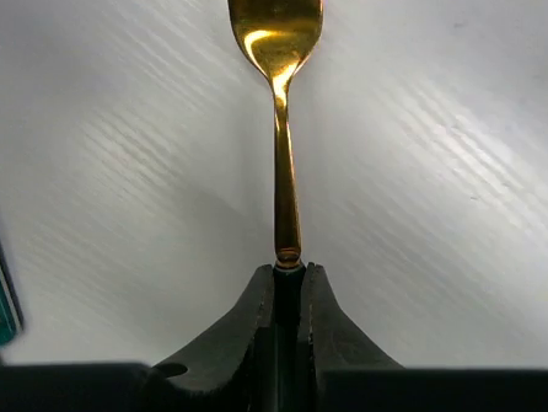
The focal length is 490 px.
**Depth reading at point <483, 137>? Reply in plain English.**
Estimated at 0.157m.

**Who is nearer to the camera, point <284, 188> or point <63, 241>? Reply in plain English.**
Point <284, 188> is nearer.

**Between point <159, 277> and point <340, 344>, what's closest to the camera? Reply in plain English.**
Point <340, 344> sits closer.

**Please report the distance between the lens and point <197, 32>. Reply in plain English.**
I'd say 0.150m.

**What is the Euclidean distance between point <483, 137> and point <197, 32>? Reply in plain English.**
Close to 0.098m.

